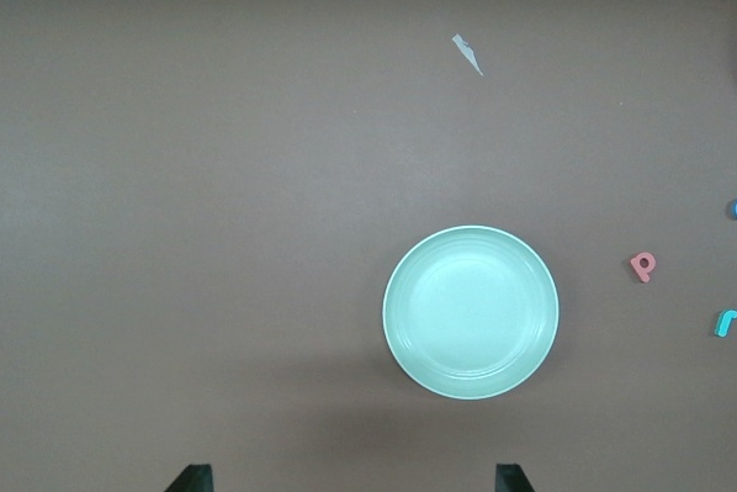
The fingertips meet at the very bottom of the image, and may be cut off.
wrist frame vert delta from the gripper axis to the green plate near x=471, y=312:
Up 0.6 cm
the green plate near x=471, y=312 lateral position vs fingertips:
Right 10.9 cm
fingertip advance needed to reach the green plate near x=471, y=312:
39.4 cm
